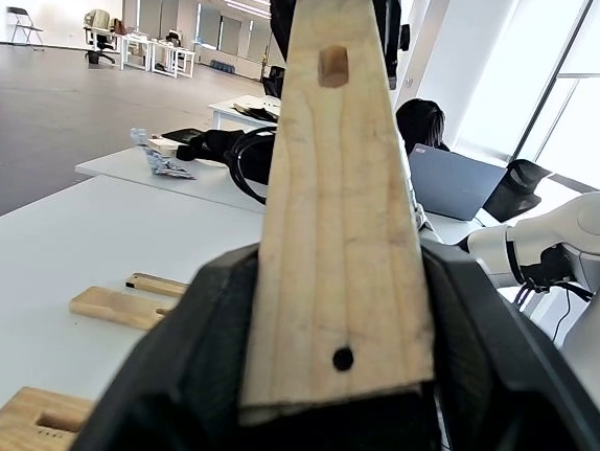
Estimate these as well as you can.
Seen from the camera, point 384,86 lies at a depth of 10.9 centimeters.
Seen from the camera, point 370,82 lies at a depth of 11.2 centimeters.
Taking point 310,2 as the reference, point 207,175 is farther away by 80.6 centimeters.
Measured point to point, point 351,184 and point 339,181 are 0.4 centimeters apart.
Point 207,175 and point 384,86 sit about 90.0 centimeters from each other.
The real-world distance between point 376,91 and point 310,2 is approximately 7.0 centimeters.
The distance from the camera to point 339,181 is 9.3 centimeters.
